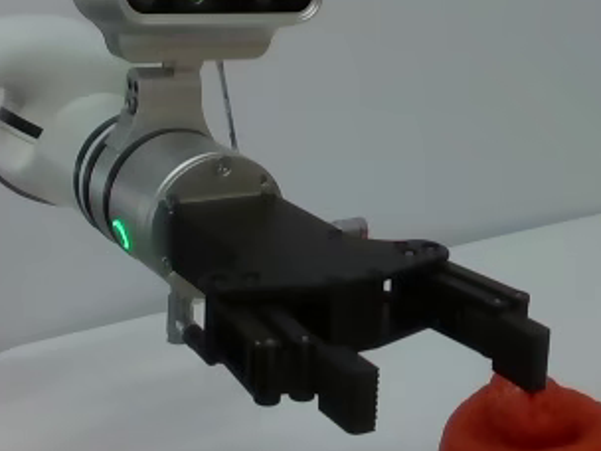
Q1. camera distance: the spot at (x=477, y=91) less than the spot at (x=186, y=390)? Return a boolean.
A1. false

Q2. If I'm looking through this camera, how far away is the spot at (x=350, y=32)? I need it in centimetres. Number only.
A2. 86.2

Q3. Tell me the distance between the camera and the spot at (x=560, y=103). I need it in centimetres. Number only.
A3. 90.7

